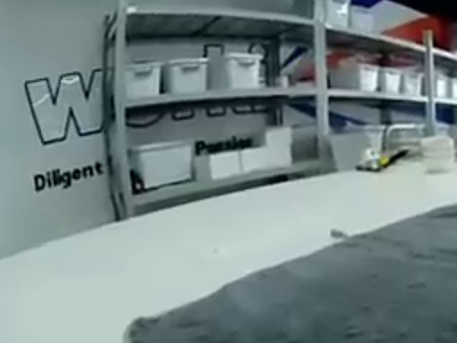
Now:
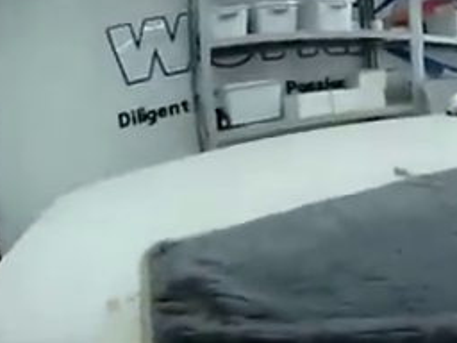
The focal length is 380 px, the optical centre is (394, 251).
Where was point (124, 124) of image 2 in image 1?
[39, 186]
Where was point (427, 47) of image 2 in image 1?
[331, 101]
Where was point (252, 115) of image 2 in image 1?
[165, 177]
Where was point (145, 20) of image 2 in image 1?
[62, 75]
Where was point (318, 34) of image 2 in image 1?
[227, 93]
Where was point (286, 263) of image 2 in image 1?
[268, 328]
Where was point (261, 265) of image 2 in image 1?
[245, 332]
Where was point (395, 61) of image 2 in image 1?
[300, 117]
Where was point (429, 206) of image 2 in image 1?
[376, 265]
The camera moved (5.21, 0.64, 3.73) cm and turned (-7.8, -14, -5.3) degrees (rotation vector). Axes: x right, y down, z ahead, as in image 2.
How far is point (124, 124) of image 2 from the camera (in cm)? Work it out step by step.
Same point in image 1: (39, 186)
Lens distortion: too large to triangulate
Depth by eye ≈ 196.1 cm
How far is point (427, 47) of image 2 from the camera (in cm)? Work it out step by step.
Same point in image 1: (331, 101)
Lens distortion: too large to triangulate
Depth by eye ≈ 328.0 cm
